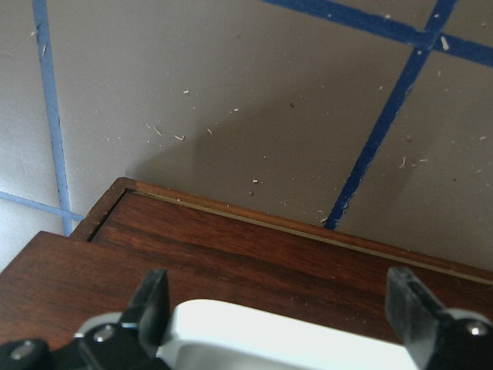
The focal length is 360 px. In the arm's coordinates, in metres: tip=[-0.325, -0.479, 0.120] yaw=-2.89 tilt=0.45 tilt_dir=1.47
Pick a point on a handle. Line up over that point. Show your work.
Handle: at (285, 339)
Going straight down, the gripper lands at: (299, 138)
Gap right in the picture: about 0.006 m (measured in the arm's xy plane; from this camera angle, the point appears left of the landing spot)
Gap up in the picture: about -0.015 m
Picture right, in the arm's axes = (cos(yaw), sin(yaw)) = (cos(-2.89), sin(-2.89)) = (-0.969, -0.249)
Picture up, in the arm's axes = (-sin(yaw), cos(yaw)) = (0.249, -0.969)
Move = gap right * picture right + gap up * picture up = 0.006 * (-0.969, -0.249) + (-0.015) * (0.249, -0.969) = (-0.010, 0.013) m
Target = tip + move = (-0.325, -0.479) + (-0.010, 0.013) = (-0.335, -0.466) m
Distance to move = sqrt((-0.010)^2 + 0.013^2) = 0.016 m
Lined up before moving (within 0.02 m)? 0.016 < 0.02, so yes
